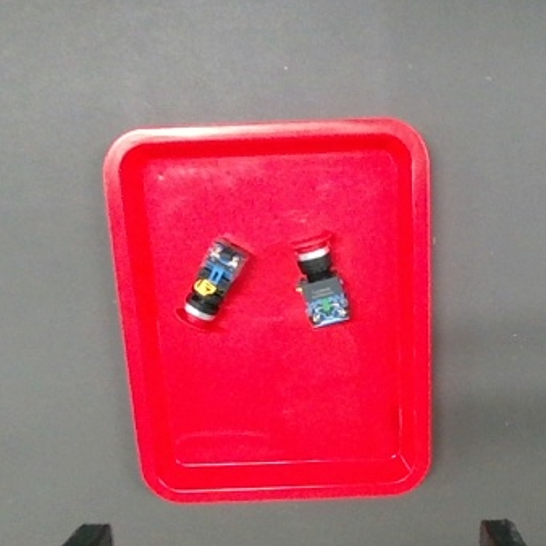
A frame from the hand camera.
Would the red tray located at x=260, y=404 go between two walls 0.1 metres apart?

No.

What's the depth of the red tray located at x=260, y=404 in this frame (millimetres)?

Roughly 584 millimetres.

